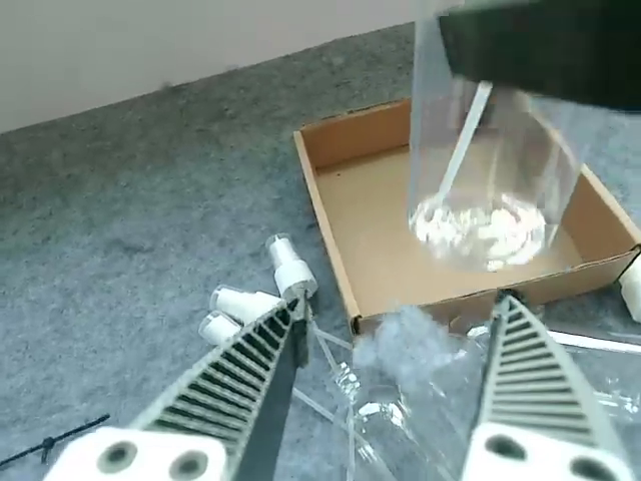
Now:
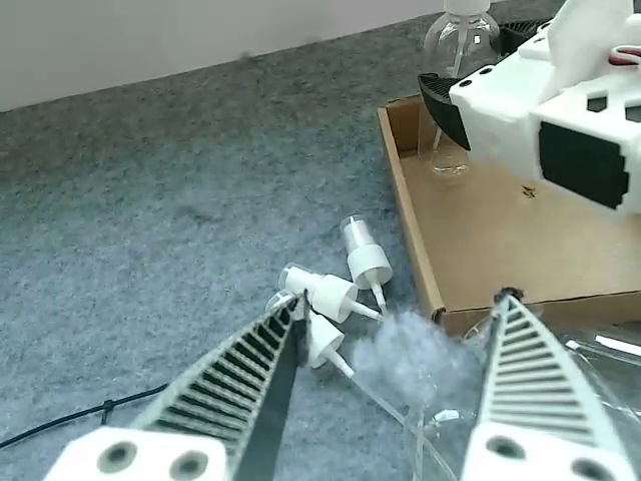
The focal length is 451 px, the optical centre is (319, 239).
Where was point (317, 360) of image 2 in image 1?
hidden
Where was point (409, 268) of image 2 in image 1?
[333, 279]
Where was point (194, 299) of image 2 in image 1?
[130, 330]
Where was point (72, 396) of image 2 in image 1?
[10, 439]
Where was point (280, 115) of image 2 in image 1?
[205, 142]
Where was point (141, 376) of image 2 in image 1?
[81, 410]
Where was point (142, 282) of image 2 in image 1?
[76, 318]
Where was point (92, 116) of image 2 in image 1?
[13, 156]
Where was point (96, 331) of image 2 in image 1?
[31, 372]
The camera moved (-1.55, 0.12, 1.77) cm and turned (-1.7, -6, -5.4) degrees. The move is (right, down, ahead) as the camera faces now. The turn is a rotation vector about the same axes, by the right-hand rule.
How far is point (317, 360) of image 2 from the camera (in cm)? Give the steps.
Same point in image 1: hidden, so can't triangulate
Estimated depth ≈ 22.9 cm
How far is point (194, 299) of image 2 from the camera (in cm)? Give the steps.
Same point in image 1: (130, 330)
Lens distortion: small
Without the rotation = (130, 330) rotated by (1.7, 6, 5.4) degrees = (177, 298)
Disparity in x = 177 − 194 = -17 px
Pixels from centre = 177 − 319 = -142 px
Depth = (focal length × move right − pixels from centre × move ahead) / disparity = (451 × (-1.55) − (-142) × 1.77) / (-17) = (-699.05 − (-251.34)) / (-17) = -447.71 / (-17) = 26.3 cm
